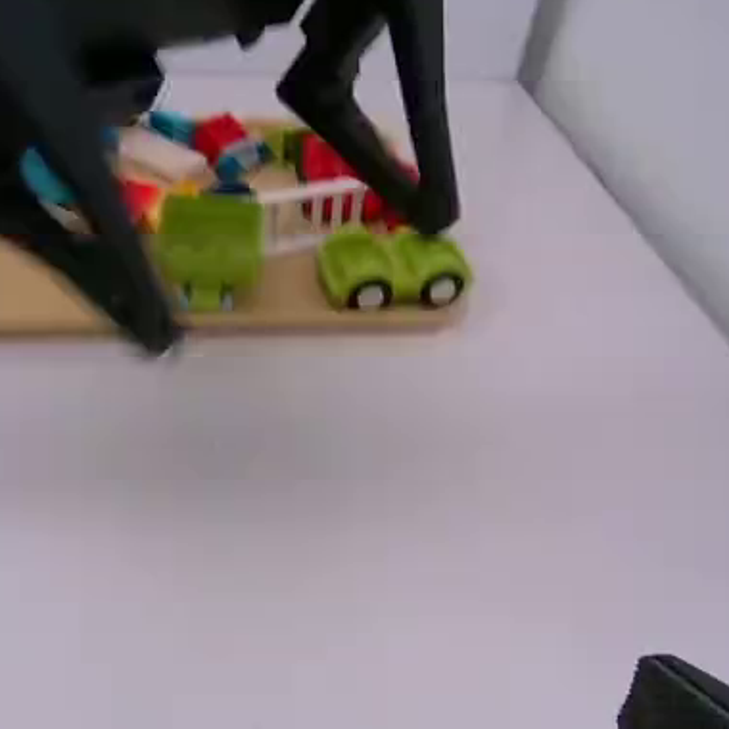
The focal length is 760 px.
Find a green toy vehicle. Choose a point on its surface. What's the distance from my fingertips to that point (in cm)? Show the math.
Where the fingertips would meet: at (272, 703), depth ≈ 9.5 cm
Green toy vehicle: at (369, 269), depth ≈ 46.3 cm
Ahead = object depth - fingertip depth = 46.3 - 9.5 = 36.8 cm
Right of the fingertips ≈ 6.2 cm
Down from the fingertips ≈ -13.2 cm
Distance = √(ahead² + right² + down²) = √(36.8² + 6.2² + (-13.2)²) = 39.6 cm
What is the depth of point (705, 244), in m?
0.549
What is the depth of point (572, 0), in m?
0.710
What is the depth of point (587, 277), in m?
0.534
